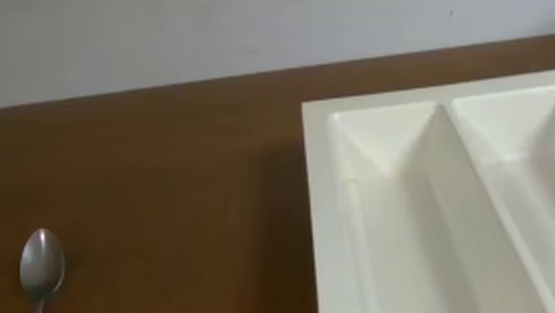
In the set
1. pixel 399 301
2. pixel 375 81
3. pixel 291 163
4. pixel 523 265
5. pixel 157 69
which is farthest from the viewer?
pixel 157 69

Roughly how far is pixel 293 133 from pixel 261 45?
0.137 metres

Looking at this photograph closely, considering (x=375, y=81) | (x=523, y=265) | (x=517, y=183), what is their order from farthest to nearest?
(x=375, y=81), (x=517, y=183), (x=523, y=265)

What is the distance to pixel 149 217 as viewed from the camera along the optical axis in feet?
1.466

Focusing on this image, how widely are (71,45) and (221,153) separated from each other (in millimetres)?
215

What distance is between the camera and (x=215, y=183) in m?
0.474

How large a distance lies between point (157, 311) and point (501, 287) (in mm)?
185

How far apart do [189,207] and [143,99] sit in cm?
20.4

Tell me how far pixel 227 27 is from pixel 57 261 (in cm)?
28.8

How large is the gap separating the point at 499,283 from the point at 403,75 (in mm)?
300

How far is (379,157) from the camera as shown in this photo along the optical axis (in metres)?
0.438

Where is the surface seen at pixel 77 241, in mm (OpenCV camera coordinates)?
(-134, 57, 436)

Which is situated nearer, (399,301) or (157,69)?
(399,301)

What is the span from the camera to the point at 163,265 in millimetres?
399

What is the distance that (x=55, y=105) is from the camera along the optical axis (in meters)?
0.637

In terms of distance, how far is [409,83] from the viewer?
571 mm

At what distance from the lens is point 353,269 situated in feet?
1.031

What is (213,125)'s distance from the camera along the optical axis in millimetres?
554

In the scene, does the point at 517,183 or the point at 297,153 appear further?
the point at 297,153

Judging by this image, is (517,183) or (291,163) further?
(291,163)

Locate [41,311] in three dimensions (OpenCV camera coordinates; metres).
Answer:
(-0.137, 0.090, 0.377)

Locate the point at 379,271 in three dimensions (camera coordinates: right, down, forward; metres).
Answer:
(0.058, 0.065, 0.369)

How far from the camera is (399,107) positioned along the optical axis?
0.424 meters
